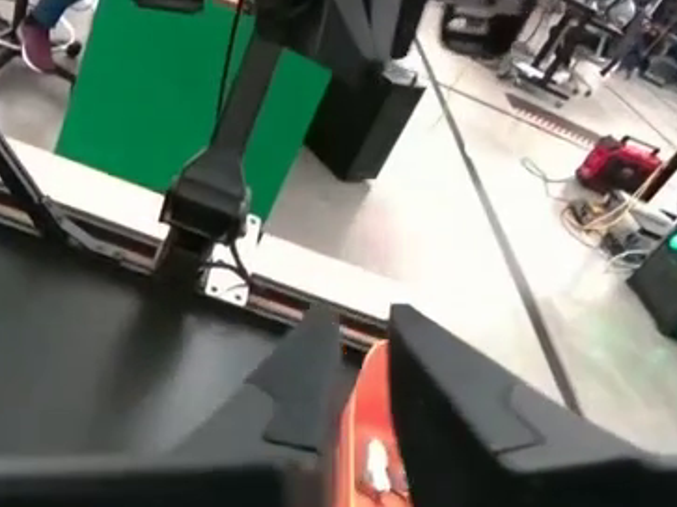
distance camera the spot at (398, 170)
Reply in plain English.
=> The spot at (398, 170) sits 124.8 inches from the camera.
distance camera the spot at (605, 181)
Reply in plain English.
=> The spot at (605, 181) sits 151.6 inches from the camera.
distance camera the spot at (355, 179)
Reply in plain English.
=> The spot at (355, 179) sits 109.9 inches from the camera.
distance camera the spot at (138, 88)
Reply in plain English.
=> The spot at (138, 88) sits 72.4 inches from the camera.
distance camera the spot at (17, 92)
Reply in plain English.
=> The spot at (17, 92) sits 88.3 inches from the camera.
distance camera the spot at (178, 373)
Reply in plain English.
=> The spot at (178, 373) sits 24.4 inches from the camera.
